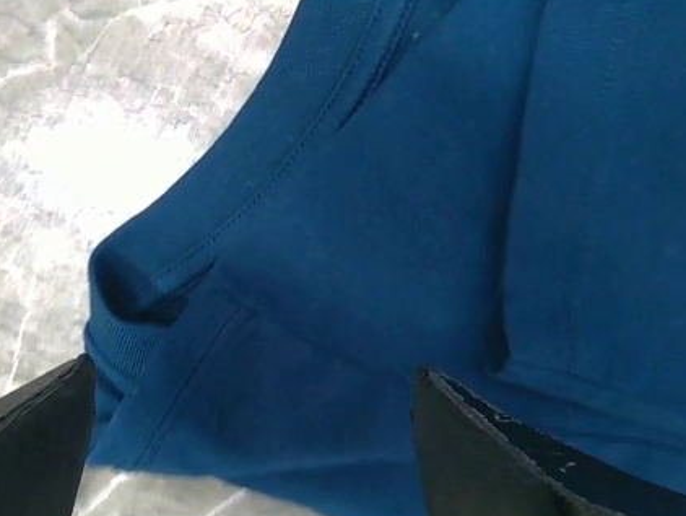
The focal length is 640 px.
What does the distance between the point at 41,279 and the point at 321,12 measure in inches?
4.45

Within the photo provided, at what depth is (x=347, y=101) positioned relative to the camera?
0.171 m

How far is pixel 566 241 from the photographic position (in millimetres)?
179

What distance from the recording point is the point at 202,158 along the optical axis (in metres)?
0.176

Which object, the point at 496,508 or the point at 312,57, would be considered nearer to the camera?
the point at 496,508

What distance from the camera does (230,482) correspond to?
0.199 metres

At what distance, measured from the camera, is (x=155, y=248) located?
18.1 cm

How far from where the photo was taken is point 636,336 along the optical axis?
0.184 metres

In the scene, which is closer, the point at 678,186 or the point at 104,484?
the point at 678,186

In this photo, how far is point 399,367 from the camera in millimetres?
187

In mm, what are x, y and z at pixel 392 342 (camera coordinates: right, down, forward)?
(14, 25, 185)

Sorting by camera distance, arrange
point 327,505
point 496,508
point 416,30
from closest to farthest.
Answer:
point 496,508 < point 416,30 < point 327,505

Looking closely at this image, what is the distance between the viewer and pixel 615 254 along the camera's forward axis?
180 millimetres

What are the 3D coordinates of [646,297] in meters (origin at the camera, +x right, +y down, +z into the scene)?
(0.083, 0.011, 0.183)

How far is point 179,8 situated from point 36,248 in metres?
0.082

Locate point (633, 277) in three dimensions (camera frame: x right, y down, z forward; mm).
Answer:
(79, 6, 181)

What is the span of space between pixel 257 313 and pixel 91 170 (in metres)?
0.063

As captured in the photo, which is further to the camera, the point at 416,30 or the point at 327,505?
the point at 327,505

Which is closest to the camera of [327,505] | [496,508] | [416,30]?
[496,508]

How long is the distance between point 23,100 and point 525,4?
0.443 ft

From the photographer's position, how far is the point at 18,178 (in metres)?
0.180

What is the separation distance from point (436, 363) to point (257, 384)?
5.3 cm

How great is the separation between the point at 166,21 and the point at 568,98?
10.5 cm
